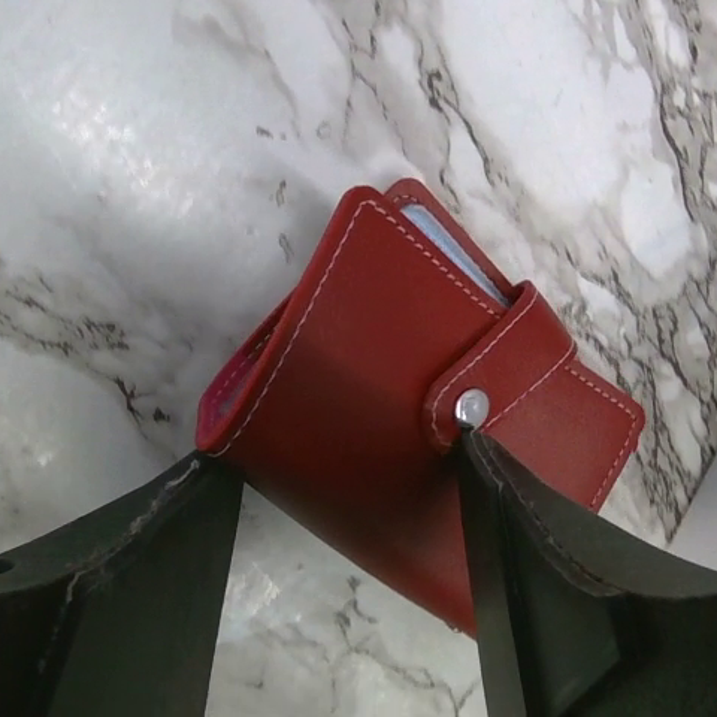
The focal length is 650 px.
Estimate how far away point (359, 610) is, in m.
0.171
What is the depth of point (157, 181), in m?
0.139
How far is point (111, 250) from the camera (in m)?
0.138
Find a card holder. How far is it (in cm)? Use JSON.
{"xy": [407, 327], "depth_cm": 13.8}
